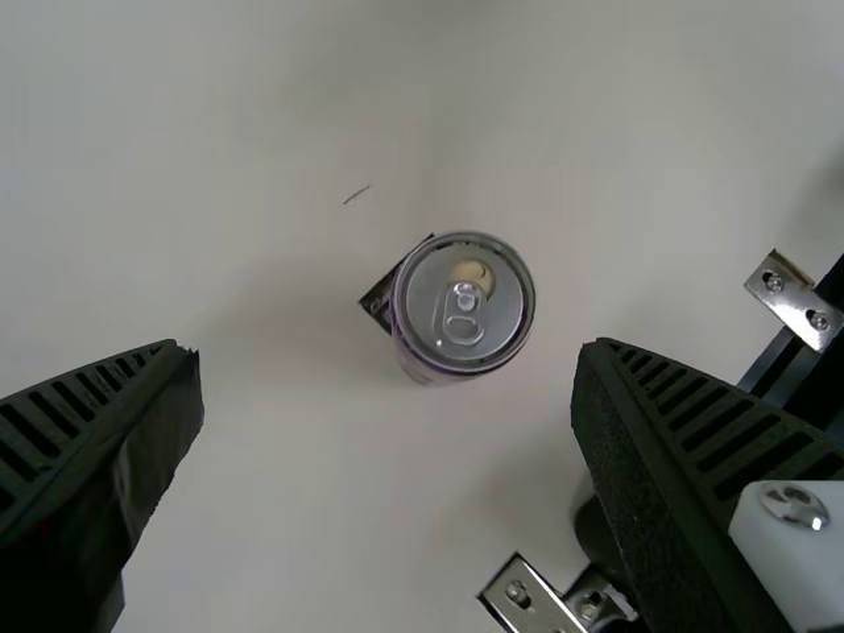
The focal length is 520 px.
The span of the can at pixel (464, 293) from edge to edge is 5.6 centimetres.
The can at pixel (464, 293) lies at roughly 19.6 centimetres from the camera.
